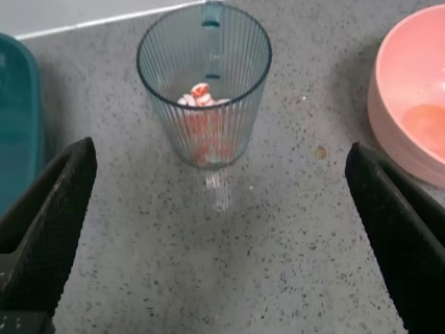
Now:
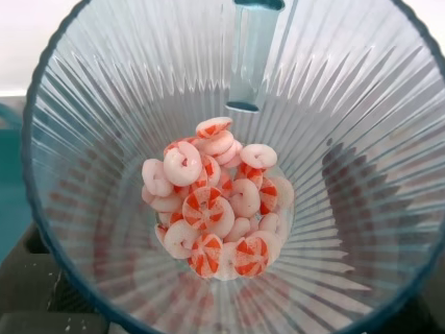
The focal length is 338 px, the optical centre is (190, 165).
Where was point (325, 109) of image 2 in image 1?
out of view
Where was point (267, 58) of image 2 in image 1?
out of view
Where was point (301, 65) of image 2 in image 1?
out of view
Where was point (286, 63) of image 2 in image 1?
out of view
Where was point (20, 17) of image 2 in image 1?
out of view
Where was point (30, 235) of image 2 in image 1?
on the gripper
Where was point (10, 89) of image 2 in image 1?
out of view
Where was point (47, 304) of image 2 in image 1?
on the gripper
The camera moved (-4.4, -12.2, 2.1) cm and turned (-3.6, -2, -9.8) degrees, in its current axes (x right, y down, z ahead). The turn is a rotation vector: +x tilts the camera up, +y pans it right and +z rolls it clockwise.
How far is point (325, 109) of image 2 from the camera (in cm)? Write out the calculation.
Same point in image 1: out of view, so can't triangulate
Depth ≈ 11.5 cm
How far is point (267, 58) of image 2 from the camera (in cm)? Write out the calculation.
Same point in image 1: out of view, so can't triangulate
Depth ≈ 12.2 cm
